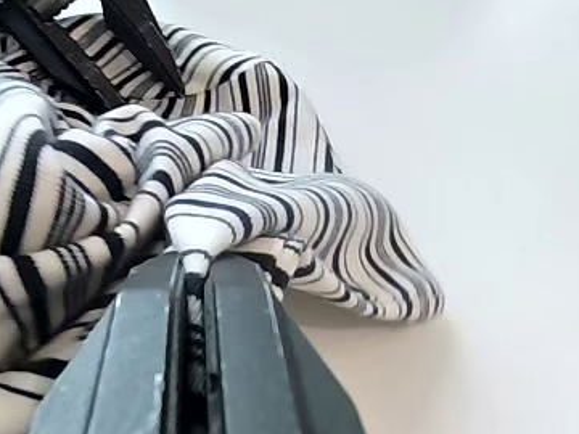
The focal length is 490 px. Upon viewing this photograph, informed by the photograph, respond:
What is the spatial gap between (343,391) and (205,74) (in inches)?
7.30

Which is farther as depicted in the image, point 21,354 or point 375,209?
point 375,209

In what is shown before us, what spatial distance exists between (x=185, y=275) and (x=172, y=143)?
0.053 m

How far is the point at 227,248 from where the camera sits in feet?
0.321

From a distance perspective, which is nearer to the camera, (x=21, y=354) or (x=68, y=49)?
(x=21, y=354)

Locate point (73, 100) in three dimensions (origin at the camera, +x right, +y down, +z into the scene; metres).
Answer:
(-0.096, -0.052, 0.206)

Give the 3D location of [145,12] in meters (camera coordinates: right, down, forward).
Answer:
(-0.063, -0.090, 0.209)

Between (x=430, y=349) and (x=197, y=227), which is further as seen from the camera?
(x=430, y=349)

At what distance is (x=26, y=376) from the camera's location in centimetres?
9.0

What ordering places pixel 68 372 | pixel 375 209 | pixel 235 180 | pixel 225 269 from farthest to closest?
pixel 375 209 > pixel 235 180 > pixel 225 269 > pixel 68 372

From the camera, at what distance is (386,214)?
167 mm

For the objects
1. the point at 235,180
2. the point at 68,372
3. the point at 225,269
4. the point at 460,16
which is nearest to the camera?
the point at 68,372

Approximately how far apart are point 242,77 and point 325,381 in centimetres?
17.8

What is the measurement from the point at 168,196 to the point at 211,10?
0.768 feet

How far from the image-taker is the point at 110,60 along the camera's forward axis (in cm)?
21.6

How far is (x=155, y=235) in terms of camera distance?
110 mm

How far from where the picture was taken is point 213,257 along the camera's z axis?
9.2 cm

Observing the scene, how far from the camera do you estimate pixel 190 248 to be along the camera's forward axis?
0.300 feet

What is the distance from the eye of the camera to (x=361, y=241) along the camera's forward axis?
15.5 cm

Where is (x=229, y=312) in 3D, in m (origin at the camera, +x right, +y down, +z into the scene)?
(-0.009, 0.014, 0.069)

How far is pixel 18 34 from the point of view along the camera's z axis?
0.643ft

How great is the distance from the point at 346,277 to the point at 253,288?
0.081 metres

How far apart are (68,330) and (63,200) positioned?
2.8cm
